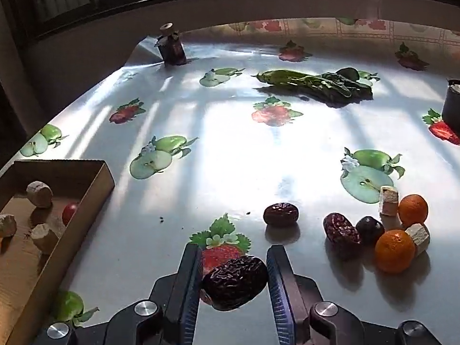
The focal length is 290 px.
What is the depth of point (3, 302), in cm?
22.2
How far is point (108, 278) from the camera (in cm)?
24.7
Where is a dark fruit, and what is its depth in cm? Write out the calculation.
Pixel: (282, 216)
Edge pixels: (263, 214), (298, 214)
Size in pixels = 298 − 263 = 35 px
Real size ≈ 3.1 cm
Depth = focal length × real size ÷ size in pixels = 290 × 3.1 ÷ 35 = 25.7 cm
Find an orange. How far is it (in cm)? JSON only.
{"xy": [394, 250], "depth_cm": 19.6}
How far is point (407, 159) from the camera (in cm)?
30.5
